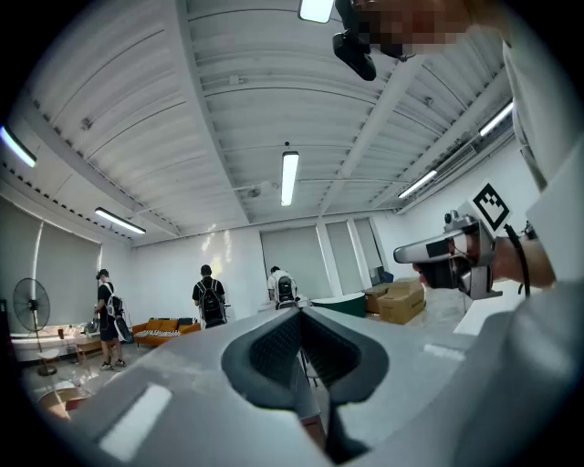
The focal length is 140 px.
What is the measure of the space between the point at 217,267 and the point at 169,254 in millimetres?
1437

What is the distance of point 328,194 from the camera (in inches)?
109.79

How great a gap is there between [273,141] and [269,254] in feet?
8.01

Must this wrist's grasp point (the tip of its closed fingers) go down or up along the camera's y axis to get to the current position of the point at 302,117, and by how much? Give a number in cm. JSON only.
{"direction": "up", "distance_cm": 133.6}

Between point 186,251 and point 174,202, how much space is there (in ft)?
4.76

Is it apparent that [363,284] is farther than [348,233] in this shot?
No

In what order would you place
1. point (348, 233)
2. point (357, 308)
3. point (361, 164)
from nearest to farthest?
point (361, 164) → point (357, 308) → point (348, 233)

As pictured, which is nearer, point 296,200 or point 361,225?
point 296,200

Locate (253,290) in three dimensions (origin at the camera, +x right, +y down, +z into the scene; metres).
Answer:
(-0.929, 1.244, 2.912)

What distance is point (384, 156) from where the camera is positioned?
192.4 centimetres

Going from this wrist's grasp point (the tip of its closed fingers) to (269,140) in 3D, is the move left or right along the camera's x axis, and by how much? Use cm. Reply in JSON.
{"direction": "left", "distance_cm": 30.5}

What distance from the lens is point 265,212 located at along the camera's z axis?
126.12 inches

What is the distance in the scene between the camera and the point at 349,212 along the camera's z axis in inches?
140.73

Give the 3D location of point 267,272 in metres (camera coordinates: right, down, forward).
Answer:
(-0.626, 0.868, 3.141)

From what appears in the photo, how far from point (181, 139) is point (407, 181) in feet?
12.87

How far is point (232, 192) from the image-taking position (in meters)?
1.93

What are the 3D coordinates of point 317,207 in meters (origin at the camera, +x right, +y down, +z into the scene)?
(0.576, -0.713, 3.443)

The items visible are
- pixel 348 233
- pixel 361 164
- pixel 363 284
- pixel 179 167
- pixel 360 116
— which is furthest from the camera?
pixel 348 233

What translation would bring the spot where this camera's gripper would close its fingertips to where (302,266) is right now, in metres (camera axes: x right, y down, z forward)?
(0.186, 0.711, 3.179)

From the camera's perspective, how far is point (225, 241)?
3119 mm

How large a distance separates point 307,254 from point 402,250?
3259 mm

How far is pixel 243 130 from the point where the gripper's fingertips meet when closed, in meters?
1.74

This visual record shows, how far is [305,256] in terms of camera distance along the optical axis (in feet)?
11.06

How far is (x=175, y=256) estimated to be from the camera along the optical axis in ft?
9.22

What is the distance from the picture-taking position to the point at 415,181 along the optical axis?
2330 millimetres

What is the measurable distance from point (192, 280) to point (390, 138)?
4736mm

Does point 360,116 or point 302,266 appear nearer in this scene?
point 360,116
